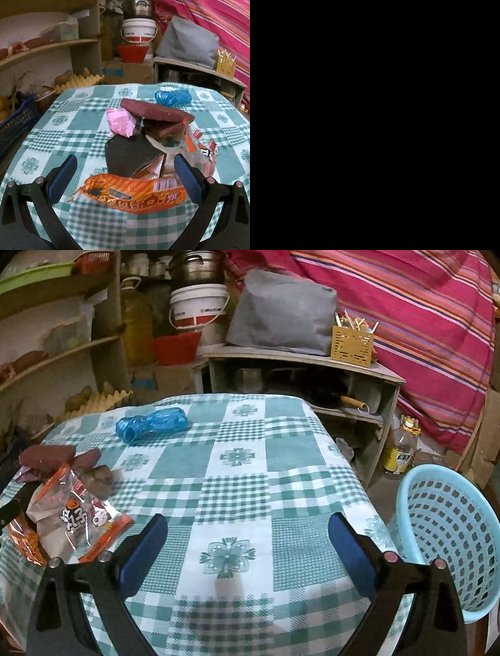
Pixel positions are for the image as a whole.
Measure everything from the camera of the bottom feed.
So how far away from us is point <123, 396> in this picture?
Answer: 71.7 cm.
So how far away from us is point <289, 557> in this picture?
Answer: 16.4 cm.
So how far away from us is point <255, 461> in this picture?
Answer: 27.9 cm.
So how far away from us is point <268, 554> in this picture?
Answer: 16.8 cm.
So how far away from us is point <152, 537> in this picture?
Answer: 8.7 cm.
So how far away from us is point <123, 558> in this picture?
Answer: 6.3 cm.
